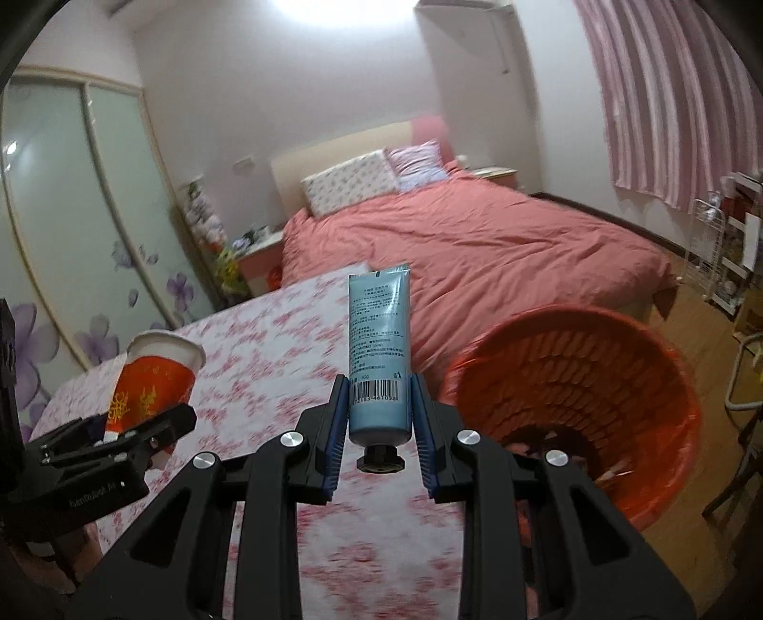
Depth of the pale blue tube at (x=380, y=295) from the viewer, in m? Close to 0.155 meters.
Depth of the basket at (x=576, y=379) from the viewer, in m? Close to 0.338 meters.
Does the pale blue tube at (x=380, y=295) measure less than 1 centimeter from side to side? No
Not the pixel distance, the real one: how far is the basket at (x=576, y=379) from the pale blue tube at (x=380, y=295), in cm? Roughly 34.4 centimeters in a straight line.
